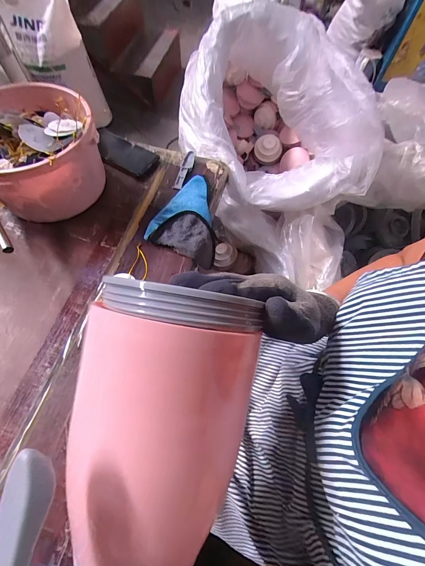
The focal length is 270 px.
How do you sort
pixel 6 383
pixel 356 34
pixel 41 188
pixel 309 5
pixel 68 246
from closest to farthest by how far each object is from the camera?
1. pixel 6 383
2. pixel 41 188
3. pixel 68 246
4. pixel 356 34
5. pixel 309 5

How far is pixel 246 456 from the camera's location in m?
0.401

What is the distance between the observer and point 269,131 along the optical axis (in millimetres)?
841

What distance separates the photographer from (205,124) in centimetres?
61.4

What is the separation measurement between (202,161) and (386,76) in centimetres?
166.7

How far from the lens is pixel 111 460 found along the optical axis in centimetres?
16.5

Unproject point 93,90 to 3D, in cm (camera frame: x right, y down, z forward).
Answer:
(-68.1, -110.3, 157.4)

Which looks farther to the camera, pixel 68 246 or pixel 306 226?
pixel 306 226

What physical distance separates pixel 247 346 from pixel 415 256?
0.311m

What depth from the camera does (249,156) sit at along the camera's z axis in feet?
2.749

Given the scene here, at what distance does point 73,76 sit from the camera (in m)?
1.438

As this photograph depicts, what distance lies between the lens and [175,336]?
0.547 feet

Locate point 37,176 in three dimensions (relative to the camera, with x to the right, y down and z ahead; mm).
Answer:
(-260, -158, 407)

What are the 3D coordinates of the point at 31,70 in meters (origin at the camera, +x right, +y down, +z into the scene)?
(-0.860, -1.009, 1.303)

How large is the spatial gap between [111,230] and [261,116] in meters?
0.608

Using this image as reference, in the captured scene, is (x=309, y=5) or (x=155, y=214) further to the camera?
(x=309, y=5)

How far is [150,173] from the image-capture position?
1.902 ft

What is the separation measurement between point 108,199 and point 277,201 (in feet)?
1.187

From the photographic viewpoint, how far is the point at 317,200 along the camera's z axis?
620mm

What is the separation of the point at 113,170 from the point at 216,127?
24.2 cm

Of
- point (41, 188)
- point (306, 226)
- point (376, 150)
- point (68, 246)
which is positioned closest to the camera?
point (41, 188)

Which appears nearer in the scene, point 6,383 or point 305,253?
point 6,383

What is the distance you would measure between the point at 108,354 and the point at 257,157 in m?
0.805
